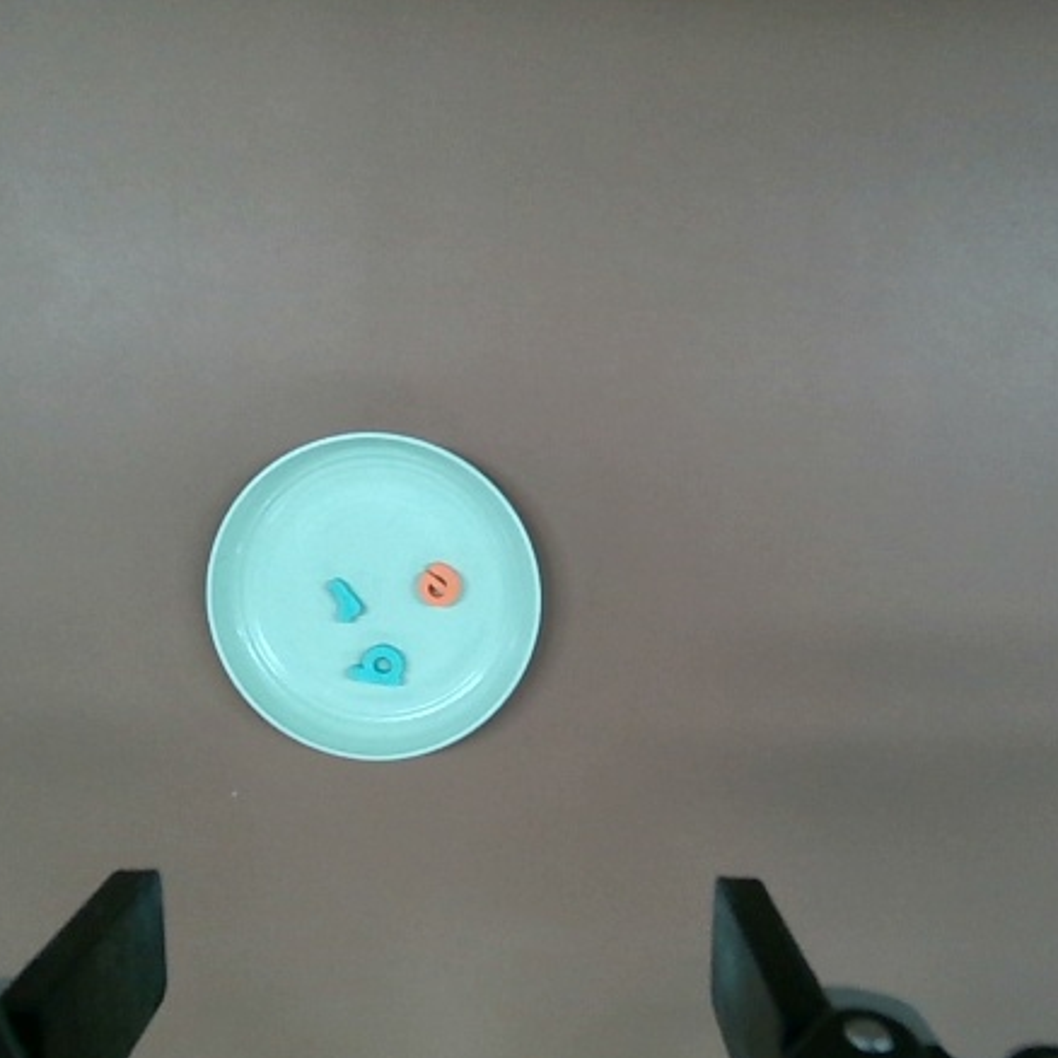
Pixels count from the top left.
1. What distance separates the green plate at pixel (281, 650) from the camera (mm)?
Roughly 581 millimeters from the viewpoint.
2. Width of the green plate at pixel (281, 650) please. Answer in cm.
Just about 20.0 centimeters.
